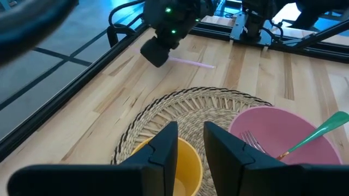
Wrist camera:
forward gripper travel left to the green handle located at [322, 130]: 131 mm
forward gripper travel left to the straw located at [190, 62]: 430 mm
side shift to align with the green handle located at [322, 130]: 207 mm right
